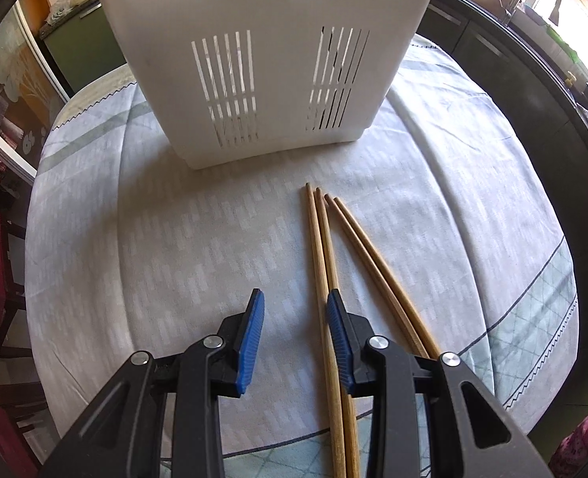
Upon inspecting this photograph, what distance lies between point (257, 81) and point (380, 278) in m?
0.127

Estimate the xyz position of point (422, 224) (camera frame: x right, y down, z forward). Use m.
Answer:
(0.090, -0.010, 0.155)

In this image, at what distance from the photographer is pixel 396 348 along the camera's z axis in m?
0.073

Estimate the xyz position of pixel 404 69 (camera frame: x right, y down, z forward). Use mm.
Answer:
(130, -199, 214)

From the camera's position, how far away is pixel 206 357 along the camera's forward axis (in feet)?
0.230

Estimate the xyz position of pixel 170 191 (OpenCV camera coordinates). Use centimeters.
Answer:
(-8.5, -3.3, 15.1)

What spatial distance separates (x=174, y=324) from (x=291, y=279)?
76mm

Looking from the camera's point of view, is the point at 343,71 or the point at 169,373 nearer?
the point at 169,373

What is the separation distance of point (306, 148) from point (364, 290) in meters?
0.104

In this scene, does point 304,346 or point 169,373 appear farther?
point 304,346

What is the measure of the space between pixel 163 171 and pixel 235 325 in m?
0.127

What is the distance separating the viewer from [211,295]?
0.437ft

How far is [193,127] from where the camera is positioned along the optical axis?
116mm

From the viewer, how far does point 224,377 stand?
2.64 inches

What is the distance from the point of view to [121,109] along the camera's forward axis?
176 millimetres

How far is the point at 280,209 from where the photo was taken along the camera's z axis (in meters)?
0.151

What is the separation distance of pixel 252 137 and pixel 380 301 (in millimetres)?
126

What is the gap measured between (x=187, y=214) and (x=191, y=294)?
0.169 ft

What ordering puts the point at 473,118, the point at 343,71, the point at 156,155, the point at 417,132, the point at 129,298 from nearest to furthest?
the point at 343,71 < the point at 129,298 < the point at 156,155 < the point at 417,132 < the point at 473,118

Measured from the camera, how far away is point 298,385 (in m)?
0.121

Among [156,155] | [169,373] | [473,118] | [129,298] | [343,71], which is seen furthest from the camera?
[473,118]

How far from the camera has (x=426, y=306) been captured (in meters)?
0.138

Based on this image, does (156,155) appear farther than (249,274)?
Yes
